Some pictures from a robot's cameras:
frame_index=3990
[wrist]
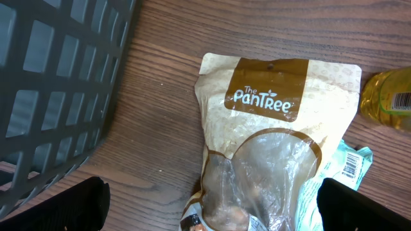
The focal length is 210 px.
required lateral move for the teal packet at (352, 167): Right.
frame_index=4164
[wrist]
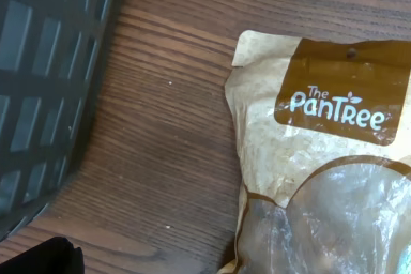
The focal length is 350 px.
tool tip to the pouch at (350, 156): 0.123 m.
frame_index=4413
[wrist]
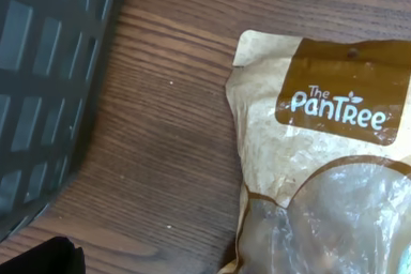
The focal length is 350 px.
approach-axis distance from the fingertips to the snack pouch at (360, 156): 0.099 m.
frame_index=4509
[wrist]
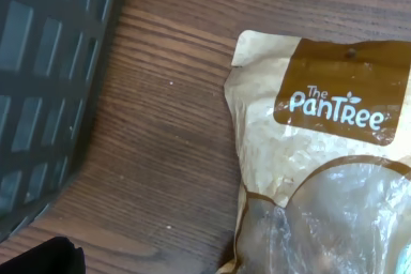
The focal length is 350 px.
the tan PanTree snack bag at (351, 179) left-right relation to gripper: Right.
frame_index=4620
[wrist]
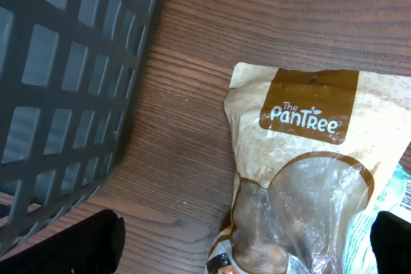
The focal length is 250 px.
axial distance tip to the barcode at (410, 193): 0.101 m.
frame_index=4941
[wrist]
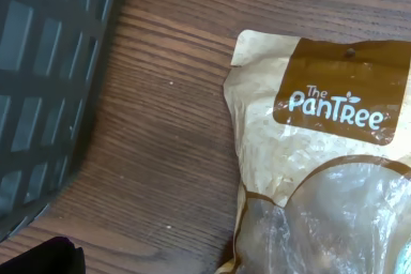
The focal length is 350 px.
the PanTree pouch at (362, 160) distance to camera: 0.194 m.
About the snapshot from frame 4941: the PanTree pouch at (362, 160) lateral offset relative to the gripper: 0.066 m right.
